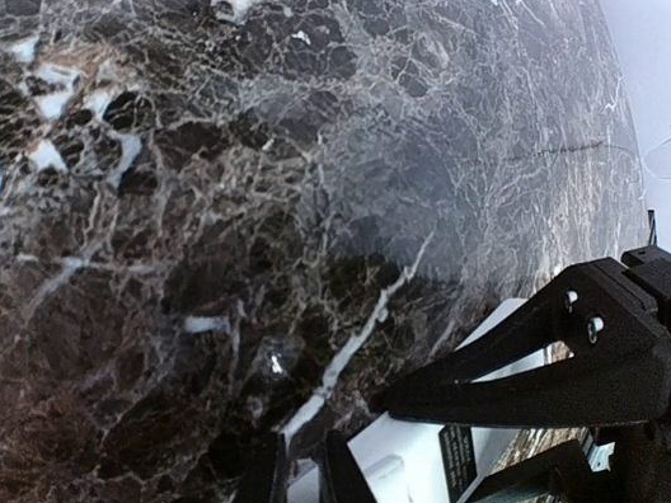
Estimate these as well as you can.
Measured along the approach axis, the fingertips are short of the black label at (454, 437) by 2 cm.
